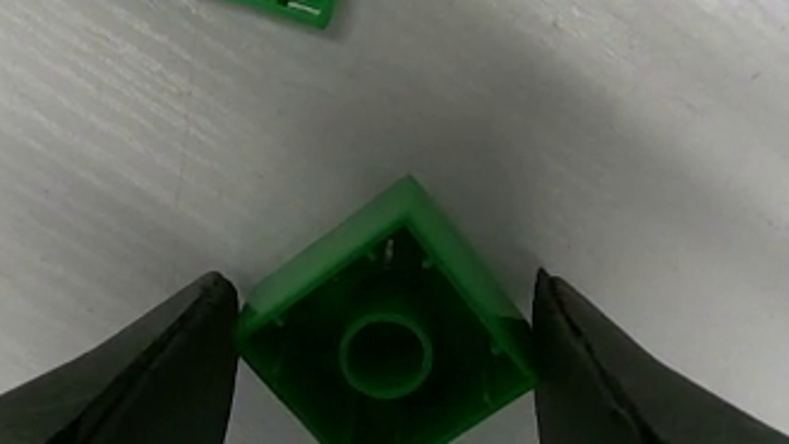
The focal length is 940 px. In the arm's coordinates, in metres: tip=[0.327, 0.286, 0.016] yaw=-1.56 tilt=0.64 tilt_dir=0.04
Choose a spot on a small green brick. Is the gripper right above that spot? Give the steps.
Small green brick: pixel (387, 337)
Going straight down, the gripper lands at: (383, 298)
Offset right in the image ≈ 0.001 m
Offset up in the image ≈ -0.002 m
Image right, in the arm's axes = (cos(yaw), sin(yaw)) = (cos(-1.56), sin(-1.56)) = (0.011, -1.000)
Image up, in the arm's axes = (-sin(yaw), cos(yaw)) = (1.000, 0.011)
Move = offset right × image right + offset up × image up = 0.001 × (0.011, -1.000) + (-0.002) × (1.000, 0.011) = (-0.002, -0.001) m
Target = tip + move = (0.327, 0.286) + (-0.002, -0.001) = (0.325, 0.285) m
Distance to move = √((-0.002)² + (-0.001)²) = 0.002 m
Lined up (within 0.02 m)? 0.002 < 0.02, so yes
